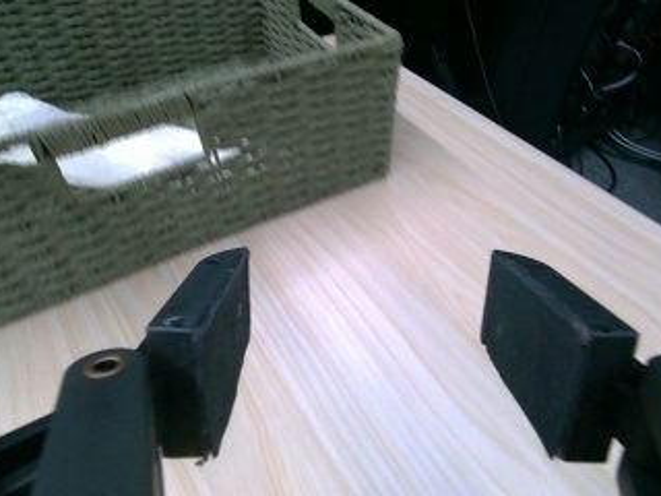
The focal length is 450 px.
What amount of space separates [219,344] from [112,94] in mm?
485

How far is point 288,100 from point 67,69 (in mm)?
285

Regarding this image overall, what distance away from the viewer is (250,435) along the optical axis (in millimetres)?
244

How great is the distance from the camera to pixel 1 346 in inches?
11.03

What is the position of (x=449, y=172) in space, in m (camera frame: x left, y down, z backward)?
(-0.104, -0.066, -0.394)

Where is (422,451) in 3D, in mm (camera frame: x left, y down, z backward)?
(-49, 109, -239)

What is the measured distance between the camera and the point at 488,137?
43.0cm

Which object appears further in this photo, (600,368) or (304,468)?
(304,468)

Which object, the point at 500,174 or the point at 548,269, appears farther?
the point at 500,174

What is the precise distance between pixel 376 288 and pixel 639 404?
9.64 inches

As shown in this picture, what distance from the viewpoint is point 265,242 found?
13.30 inches

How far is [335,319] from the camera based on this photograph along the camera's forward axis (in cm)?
29.3

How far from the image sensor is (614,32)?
1.29 metres

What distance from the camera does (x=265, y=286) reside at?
1.019ft

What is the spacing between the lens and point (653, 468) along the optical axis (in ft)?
0.21

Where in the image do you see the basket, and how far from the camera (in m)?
(93,218), 0.276 m

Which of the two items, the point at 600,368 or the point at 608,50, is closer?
the point at 600,368

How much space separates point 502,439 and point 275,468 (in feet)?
0.41
